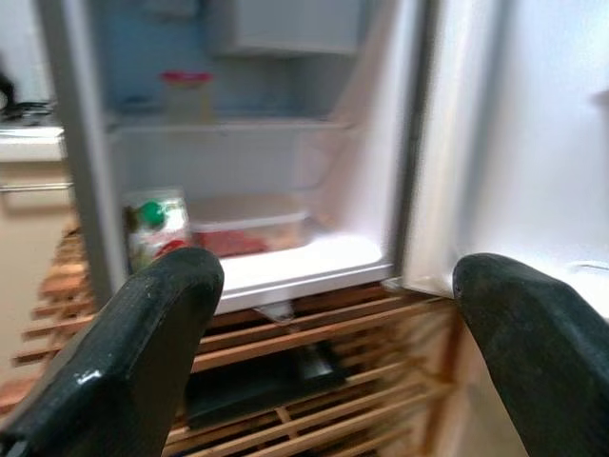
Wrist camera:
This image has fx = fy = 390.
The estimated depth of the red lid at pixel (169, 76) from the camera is 48 centimetres.
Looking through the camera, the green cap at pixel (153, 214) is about 46 centimetres away.
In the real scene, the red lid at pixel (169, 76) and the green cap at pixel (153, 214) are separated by 17 centimetres, point to point.
